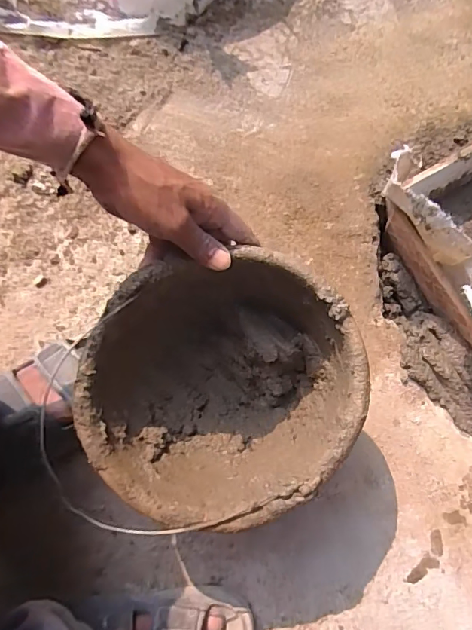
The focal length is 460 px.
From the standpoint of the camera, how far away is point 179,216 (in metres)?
0.363

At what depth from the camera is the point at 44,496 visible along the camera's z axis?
0.531 meters

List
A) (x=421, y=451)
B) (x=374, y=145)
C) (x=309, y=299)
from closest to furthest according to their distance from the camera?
1. (x=309, y=299)
2. (x=421, y=451)
3. (x=374, y=145)

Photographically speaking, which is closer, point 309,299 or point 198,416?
point 309,299

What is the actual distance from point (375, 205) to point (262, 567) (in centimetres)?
45.2

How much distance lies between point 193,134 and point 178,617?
56.2 cm

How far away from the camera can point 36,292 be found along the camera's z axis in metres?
0.615

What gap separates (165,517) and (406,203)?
37.6 centimetres

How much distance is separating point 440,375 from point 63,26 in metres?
0.675

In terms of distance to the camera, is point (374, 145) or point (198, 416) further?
point (374, 145)

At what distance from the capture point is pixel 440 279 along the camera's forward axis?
0.506m

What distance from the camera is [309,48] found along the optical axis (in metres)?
0.643

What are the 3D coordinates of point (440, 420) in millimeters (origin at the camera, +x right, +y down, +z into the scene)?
(245, 124, 488)

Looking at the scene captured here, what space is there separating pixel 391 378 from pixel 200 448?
0.755 feet

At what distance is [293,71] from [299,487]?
54.6 cm

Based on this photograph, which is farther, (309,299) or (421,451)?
(421,451)

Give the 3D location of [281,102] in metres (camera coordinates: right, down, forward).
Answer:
(0.074, -0.281, 0.626)

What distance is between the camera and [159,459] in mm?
439

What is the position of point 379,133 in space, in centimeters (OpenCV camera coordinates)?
(20.0, -23.9, 59.2)

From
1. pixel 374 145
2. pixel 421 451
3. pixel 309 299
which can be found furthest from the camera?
pixel 374 145

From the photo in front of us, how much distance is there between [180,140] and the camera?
25.17 inches

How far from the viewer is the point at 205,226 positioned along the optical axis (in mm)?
392

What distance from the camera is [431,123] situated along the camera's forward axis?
58.2 cm
